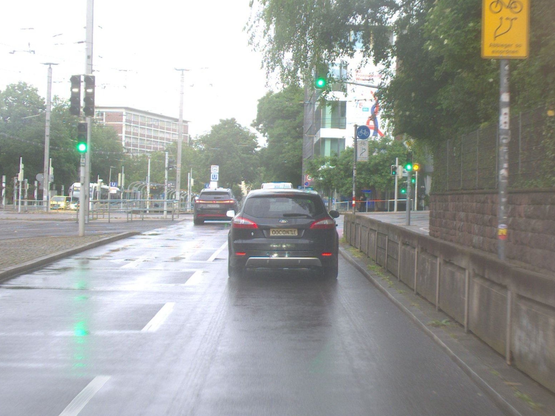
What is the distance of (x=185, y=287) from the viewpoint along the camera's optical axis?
19004 mm

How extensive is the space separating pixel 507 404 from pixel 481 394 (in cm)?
54

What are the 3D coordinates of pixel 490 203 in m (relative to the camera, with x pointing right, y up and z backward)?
(4.40, 0.09, -25.15)

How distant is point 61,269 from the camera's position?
2303cm

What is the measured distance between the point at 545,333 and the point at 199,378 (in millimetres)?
2842

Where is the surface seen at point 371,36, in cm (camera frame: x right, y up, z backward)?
(238, 433, -3077)

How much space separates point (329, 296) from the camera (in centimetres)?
1890

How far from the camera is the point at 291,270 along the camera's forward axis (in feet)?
61.8

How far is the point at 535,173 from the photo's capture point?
20.4 metres

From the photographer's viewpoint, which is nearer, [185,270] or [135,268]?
[185,270]

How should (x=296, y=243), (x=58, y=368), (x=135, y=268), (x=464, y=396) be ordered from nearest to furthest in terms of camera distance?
(x=464, y=396), (x=58, y=368), (x=296, y=243), (x=135, y=268)

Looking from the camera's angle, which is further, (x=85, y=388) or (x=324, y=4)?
(x=324, y=4)

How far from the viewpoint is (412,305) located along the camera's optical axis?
610 inches

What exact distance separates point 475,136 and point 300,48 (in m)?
6.12

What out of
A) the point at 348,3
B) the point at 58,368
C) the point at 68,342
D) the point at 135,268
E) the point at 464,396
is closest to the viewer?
the point at 464,396

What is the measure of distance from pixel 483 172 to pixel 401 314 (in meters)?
12.0

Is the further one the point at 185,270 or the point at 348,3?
the point at 348,3

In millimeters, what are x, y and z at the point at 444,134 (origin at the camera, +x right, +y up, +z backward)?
(4551, 1998, -33066)

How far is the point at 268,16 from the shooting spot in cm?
3208

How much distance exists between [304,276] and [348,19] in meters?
12.1

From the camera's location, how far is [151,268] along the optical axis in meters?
23.5

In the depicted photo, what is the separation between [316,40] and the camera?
31.6 meters

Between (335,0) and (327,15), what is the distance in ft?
1.75
